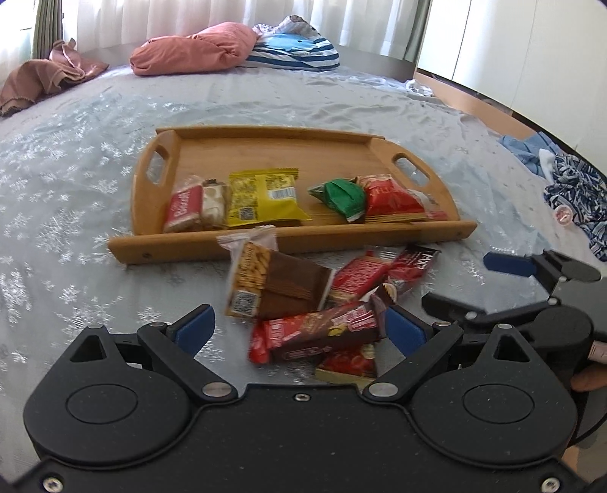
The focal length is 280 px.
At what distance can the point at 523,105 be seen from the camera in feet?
2.698

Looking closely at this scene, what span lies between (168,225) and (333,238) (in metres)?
0.140

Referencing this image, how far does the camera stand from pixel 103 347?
69 mm

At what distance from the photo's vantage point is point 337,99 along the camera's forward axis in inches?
29.81

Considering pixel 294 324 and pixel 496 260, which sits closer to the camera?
pixel 294 324

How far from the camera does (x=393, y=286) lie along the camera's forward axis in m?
0.199

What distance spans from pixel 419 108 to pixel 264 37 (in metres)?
0.835

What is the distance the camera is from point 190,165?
323 mm

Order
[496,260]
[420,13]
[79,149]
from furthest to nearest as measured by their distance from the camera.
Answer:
1. [420,13]
2. [79,149]
3. [496,260]

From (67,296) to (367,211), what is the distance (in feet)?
0.897

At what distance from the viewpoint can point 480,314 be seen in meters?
0.149

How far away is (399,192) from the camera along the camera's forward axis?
26.8cm

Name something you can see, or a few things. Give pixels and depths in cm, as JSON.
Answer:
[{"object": "wooden handled tray", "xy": [288, 140], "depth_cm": 41.9}]

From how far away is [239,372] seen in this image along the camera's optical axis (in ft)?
0.504

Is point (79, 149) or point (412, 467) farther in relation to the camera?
point (79, 149)

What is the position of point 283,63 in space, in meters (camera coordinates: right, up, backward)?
(-0.085, 0.802, -1.108)

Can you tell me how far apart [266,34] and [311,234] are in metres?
1.374

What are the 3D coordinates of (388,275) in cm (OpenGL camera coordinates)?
(6.7, -2.8, -21.4)
